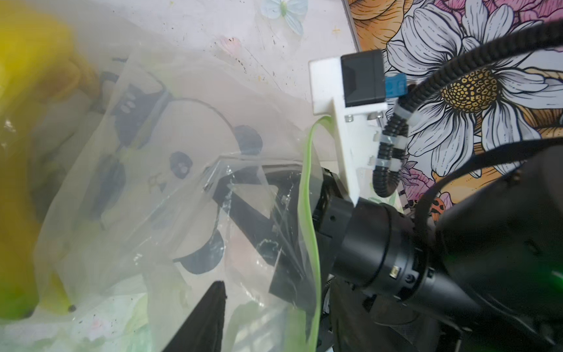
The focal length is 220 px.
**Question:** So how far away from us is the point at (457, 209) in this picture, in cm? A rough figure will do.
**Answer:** About 13 cm from the camera.

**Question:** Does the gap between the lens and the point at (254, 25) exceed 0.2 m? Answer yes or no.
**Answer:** yes

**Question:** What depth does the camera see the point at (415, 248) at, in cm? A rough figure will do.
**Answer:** Estimated at 14 cm.

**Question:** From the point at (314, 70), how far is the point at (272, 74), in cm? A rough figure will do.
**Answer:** Roughly 23 cm.

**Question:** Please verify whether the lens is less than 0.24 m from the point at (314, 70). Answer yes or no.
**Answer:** yes

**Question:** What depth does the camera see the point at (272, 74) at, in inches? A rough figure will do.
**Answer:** Approximately 14 in.

